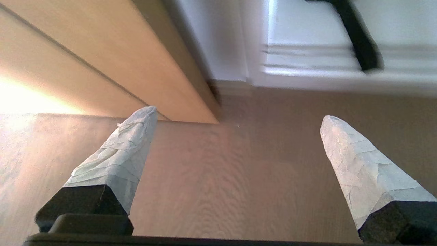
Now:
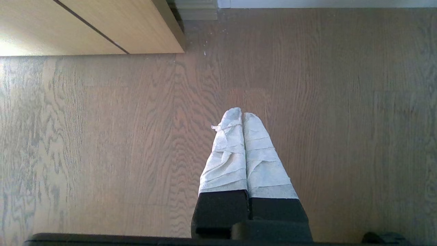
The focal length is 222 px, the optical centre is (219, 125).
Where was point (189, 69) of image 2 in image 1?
[222, 138]
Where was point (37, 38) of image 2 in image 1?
[101, 107]
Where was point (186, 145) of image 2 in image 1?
[213, 212]
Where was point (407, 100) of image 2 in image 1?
out of view
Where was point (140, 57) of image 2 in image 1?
[179, 124]
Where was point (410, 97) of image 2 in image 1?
out of view
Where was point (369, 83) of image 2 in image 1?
[402, 168]
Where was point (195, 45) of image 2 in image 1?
[229, 117]
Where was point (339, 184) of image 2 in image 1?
out of view
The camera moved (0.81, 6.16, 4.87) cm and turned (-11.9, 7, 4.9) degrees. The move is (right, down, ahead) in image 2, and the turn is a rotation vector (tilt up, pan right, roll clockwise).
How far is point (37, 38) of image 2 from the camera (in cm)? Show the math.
Match in image 1: (101, 107)
Lens distortion: too large to triangulate
Depth ≈ 50.2 cm
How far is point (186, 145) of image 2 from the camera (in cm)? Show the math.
Match in image 1: (213, 212)
Lens distortion: small
With the camera's turn undone = (213, 212) rotated by (11.9, -7, -4.9) degrees = (192, 164)
Disparity in y = 164 − 145 = 19 px
Pixels from centre = 164 − 125 = 39 px
Depth = (focal length × move down − pixels from centre × move ahead) ÷ disparity = (222 × 6.16 − 39 × 4.87) ÷ 19 = (1367.52 − 189.93) ÷ 19 = 1177.59 ÷ 19 = 62.0 cm
